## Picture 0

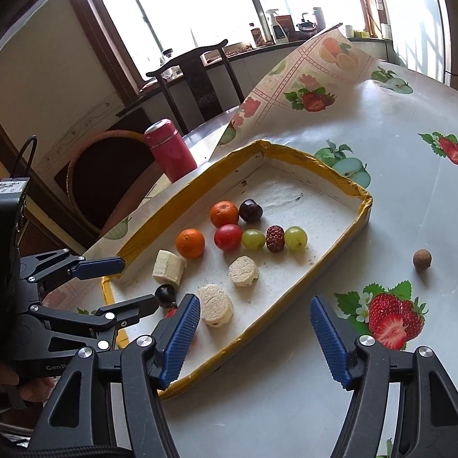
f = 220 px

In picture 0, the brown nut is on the right.
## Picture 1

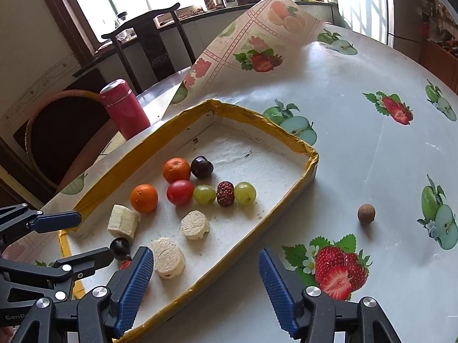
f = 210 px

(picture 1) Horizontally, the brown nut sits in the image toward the right.
